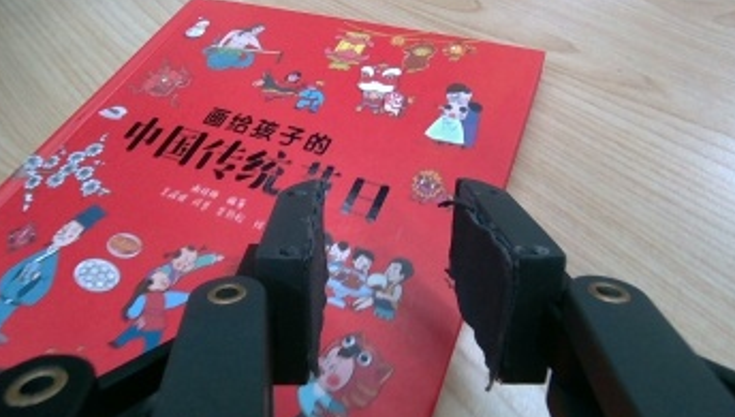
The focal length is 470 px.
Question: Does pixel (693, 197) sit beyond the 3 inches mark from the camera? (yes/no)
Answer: yes

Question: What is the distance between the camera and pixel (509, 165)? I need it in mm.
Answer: I'd say 155 millimeters.

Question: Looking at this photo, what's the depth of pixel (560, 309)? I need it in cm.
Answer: Roughly 7.1 centimeters.

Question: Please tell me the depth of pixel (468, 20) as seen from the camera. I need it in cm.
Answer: Its depth is about 21.8 centimeters.

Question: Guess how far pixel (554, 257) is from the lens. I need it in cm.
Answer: Roughly 7.0 centimeters from the viewpoint.

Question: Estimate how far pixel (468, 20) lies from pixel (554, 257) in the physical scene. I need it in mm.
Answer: Approximately 178 millimeters.

